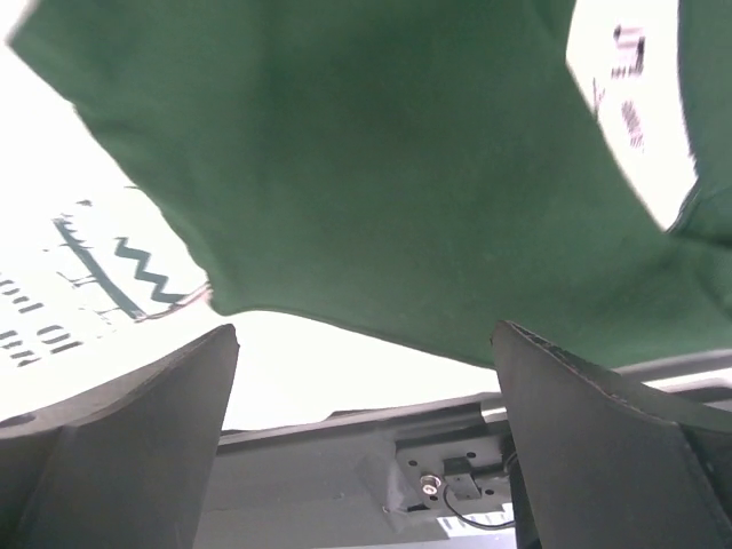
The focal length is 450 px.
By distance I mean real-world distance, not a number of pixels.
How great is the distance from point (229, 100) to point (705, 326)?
0.827ft

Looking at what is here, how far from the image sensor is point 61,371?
12.71 inches

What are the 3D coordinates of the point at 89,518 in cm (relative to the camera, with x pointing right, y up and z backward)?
(-4.5, -3.9, -7.2)

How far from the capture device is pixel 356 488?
336 millimetres

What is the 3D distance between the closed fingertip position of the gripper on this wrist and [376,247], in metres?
0.086

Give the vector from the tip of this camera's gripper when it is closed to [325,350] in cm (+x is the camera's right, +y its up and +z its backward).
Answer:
(-2.4, -2.5, -12.2)

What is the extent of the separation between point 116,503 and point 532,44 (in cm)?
19.4

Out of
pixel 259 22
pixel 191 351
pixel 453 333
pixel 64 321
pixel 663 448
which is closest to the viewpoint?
pixel 663 448

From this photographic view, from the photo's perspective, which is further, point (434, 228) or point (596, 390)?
point (434, 228)

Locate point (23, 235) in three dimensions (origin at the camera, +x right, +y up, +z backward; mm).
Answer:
(-204, 27, -262)

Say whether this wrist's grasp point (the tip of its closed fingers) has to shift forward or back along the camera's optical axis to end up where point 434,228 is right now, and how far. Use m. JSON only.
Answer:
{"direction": "forward", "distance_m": 0.068}

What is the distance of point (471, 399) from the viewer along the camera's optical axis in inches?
10.74

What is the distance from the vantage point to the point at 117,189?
0.773ft

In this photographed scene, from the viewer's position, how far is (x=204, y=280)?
0.851ft

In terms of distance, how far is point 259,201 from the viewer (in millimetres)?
226

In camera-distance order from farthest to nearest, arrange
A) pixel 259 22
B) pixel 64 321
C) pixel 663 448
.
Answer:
1. pixel 64 321
2. pixel 259 22
3. pixel 663 448

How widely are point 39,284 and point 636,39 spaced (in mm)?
342

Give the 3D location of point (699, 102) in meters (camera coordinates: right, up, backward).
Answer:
(0.129, 0.069, -0.171)

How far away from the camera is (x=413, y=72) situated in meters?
0.183

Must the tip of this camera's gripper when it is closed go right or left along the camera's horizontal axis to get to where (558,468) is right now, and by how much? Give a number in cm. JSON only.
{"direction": "right", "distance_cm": 4.4}

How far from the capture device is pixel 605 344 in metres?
0.235

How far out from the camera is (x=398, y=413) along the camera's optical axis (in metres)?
0.289

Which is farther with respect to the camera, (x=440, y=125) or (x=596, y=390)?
(x=440, y=125)

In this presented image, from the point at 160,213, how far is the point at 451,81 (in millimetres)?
163

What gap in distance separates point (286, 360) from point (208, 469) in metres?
0.159

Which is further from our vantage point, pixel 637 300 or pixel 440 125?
pixel 637 300
